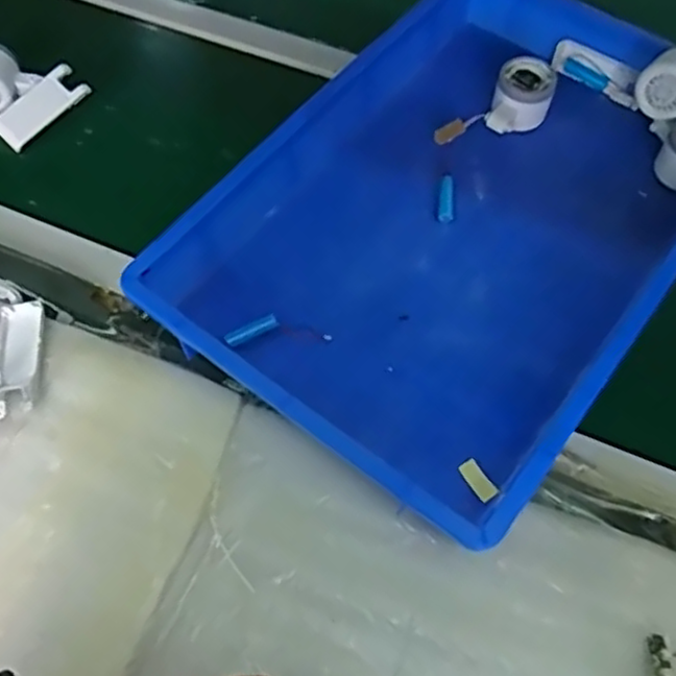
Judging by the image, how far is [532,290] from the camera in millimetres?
655

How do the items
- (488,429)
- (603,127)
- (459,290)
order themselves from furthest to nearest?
(603,127), (459,290), (488,429)

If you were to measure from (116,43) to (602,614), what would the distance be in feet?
2.442

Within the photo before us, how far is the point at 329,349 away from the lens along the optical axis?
62.4cm

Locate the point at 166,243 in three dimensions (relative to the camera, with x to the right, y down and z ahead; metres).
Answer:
(-0.145, -0.080, 0.597)

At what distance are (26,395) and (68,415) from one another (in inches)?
1.83

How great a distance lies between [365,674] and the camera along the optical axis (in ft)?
1.661

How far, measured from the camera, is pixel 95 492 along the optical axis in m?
0.554

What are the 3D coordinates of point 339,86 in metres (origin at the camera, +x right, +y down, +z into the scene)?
(0.002, -0.246, 0.688)

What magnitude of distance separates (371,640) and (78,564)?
228mm

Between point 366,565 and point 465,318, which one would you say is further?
point 465,318

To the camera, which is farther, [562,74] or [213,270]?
[562,74]

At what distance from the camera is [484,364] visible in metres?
0.623

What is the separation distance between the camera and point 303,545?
0.549m

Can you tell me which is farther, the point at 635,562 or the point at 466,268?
the point at 466,268

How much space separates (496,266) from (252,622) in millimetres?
379

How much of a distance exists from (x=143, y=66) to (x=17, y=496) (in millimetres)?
475

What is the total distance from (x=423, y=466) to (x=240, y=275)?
9.29 inches

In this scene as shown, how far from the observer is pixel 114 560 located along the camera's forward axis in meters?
0.538

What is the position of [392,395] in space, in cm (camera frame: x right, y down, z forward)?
(4.7, 5.0, 60.8)

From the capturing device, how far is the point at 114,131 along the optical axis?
2.469 feet

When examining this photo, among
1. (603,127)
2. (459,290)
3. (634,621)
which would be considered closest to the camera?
(634,621)

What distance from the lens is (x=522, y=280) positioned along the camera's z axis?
0.660 m
